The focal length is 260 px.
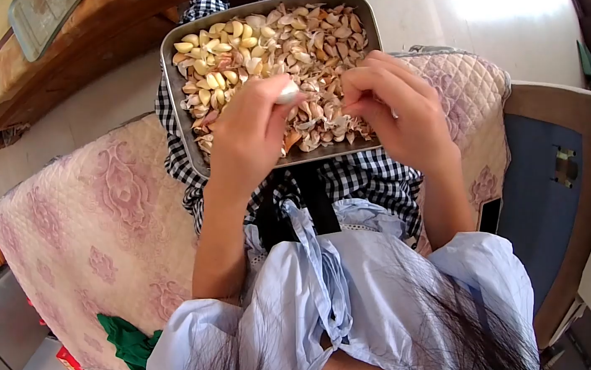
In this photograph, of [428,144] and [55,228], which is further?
[55,228]

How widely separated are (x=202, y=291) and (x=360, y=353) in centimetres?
21.6

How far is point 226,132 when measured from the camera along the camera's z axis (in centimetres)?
17.2

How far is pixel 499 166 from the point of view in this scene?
1.504 feet

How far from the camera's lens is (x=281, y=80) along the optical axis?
176 millimetres

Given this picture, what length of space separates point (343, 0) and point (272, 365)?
380 mm

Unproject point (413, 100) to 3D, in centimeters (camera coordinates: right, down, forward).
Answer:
(7.5, -5.3, 14.4)

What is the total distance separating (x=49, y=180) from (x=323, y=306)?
63.0 centimetres

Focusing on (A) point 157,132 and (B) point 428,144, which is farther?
(A) point 157,132

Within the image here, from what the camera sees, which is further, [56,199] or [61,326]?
[61,326]

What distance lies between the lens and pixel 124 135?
399 millimetres

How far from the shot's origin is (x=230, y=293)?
0.314m

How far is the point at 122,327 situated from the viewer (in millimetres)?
522

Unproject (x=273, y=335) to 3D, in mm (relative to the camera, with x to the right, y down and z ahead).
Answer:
(-15, 121, 182)

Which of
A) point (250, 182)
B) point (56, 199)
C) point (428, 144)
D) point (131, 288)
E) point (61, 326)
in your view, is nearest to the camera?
point (428, 144)

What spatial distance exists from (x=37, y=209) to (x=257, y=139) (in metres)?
0.683

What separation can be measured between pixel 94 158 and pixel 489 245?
0.633 m

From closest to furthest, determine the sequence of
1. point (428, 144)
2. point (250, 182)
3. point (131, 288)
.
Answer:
point (428, 144), point (250, 182), point (131, 288)

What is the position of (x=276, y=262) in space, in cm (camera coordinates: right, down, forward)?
(-1.8, 7.6, 24.8)

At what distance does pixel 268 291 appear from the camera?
0.219 m

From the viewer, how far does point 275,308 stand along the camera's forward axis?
0.671 ft

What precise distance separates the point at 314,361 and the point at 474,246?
18.5cm

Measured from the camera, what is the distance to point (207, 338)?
181mm
